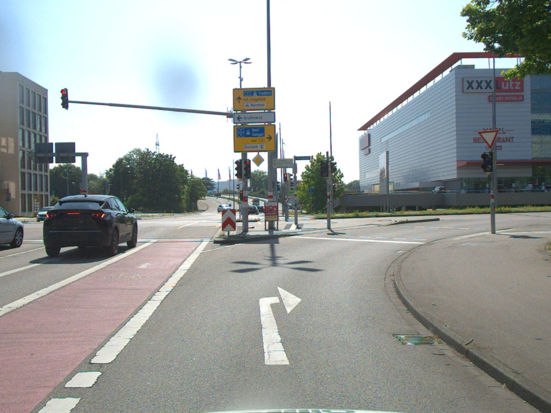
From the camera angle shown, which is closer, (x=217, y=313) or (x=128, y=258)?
(x=217, y=313)

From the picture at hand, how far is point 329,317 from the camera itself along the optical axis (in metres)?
7.54

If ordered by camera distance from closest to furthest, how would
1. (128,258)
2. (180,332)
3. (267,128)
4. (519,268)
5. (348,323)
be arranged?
1. (180,332)
2. (348,323)
3. (519,268)
4. (128,258)
5. (267,128)

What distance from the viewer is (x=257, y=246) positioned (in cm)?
1844

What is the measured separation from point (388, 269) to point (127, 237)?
8.41 m

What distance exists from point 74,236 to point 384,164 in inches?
1818

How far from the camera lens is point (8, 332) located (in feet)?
22.1

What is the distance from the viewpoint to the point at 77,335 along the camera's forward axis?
6.55 m

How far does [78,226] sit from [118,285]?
4865 millimetres

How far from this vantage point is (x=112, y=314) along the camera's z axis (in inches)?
306

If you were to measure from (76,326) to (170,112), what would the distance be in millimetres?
19620

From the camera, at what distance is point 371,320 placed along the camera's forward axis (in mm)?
7553

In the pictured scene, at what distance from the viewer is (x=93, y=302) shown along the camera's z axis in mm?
8785

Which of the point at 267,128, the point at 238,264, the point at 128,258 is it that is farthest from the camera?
the point at 267,128

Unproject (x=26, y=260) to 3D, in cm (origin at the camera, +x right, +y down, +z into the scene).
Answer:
(-671, 138, 1505)

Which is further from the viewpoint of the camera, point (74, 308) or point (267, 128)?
point (267, 128)

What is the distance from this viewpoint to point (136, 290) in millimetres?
9753

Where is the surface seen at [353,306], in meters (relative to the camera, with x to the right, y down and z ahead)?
(1.18, 1.44, 8.39)

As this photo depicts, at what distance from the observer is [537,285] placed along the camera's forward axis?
8969mm

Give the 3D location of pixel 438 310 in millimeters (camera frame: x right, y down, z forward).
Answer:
(2208, 1339, 7516)

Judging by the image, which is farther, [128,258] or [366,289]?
[128,258]

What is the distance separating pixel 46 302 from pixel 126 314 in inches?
71.2

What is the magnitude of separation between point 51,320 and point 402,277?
6307 mm
